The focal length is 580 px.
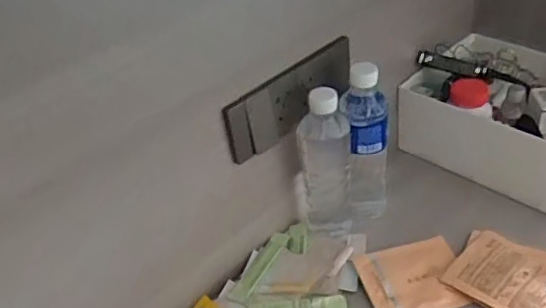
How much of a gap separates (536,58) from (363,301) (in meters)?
0.468

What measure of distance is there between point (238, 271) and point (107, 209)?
0.195 meters

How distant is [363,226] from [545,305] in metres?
0.239

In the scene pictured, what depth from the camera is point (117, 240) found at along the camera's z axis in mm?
625

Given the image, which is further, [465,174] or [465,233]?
[465,174]

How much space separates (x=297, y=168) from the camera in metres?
0.732

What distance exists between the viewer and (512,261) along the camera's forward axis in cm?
67.7

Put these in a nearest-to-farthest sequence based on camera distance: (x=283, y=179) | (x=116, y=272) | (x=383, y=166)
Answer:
1. (x=116, y=272)
2. (x=283, y=179)
3. (x=383, y=166)

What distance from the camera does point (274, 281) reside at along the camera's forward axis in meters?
0.688

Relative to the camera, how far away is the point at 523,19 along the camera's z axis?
1105mm

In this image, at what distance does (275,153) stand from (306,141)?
0.043 metres

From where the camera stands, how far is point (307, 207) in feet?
2.472

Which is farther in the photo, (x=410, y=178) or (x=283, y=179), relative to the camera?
(x=410, y=178)

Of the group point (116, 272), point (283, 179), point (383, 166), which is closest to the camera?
point (116, 272)

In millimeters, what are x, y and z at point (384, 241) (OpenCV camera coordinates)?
(146, 115, 748)

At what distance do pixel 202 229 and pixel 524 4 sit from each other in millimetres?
765

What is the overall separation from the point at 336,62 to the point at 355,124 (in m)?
0.076

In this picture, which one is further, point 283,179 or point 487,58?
point 487,58

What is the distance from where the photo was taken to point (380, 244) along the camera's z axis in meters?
0.745

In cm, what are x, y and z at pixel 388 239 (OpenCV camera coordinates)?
(15.1, 11.2, 74.8)

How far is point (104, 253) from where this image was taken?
0.618m

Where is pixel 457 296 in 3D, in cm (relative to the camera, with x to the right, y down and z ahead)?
(21.4, 16.5, 65.5)

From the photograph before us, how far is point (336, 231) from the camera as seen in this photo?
0.771 metres
